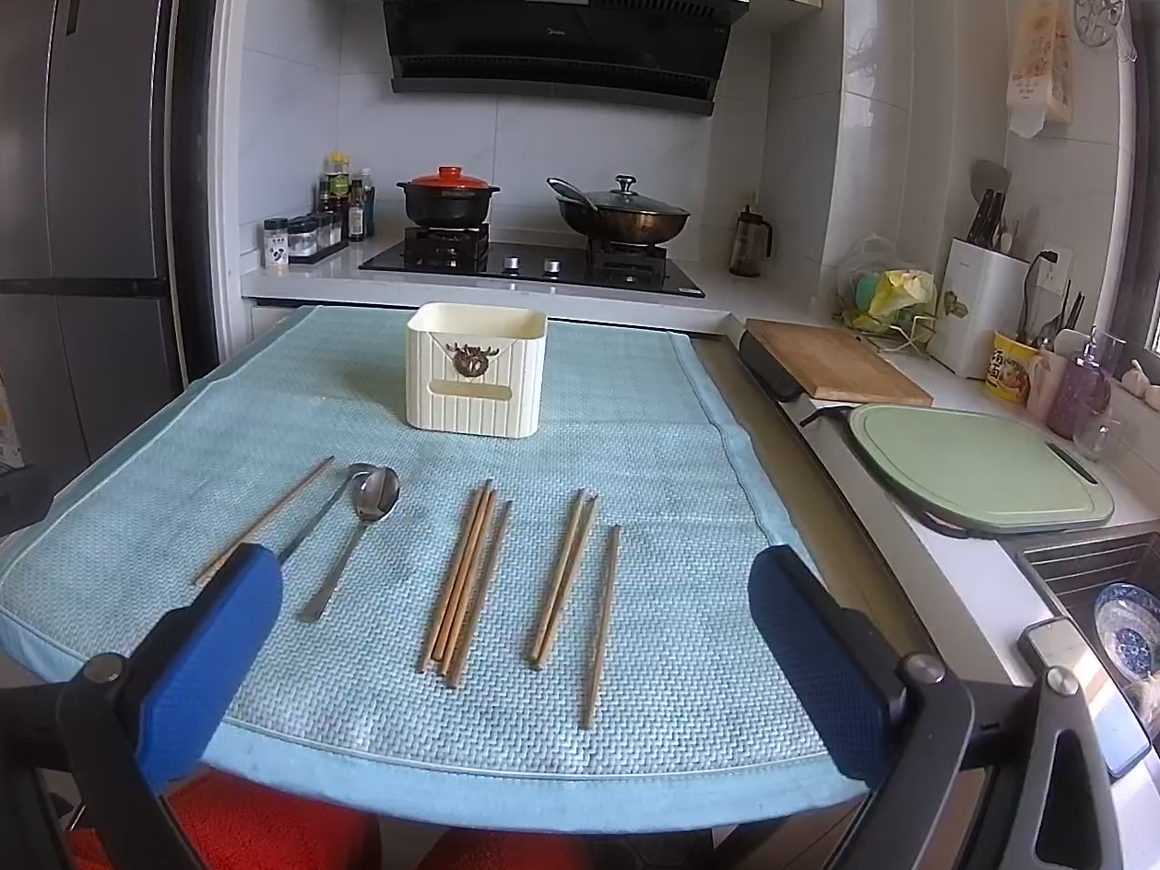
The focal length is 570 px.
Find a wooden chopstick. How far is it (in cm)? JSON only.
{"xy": [601, 628], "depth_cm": 40.2}
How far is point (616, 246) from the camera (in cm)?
128.8
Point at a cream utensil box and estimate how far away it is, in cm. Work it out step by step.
Pixel: (473, 362)
Edges: (405, 365), (541, 374)
Apparent size = sqrt((541 - 405)^2 + (374 - 365)^2) = 136 px
True size ≈ 15.8 cm
Distance = focal length * true size / apparent size = 570 * 15.8 / 136 = 66.2 cm
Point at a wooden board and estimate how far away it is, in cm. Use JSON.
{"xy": [836, 367], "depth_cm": 75.1}
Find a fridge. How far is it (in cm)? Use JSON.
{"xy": [73, 63], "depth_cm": 90.6}
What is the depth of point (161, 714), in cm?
6.3
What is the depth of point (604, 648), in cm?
38.0
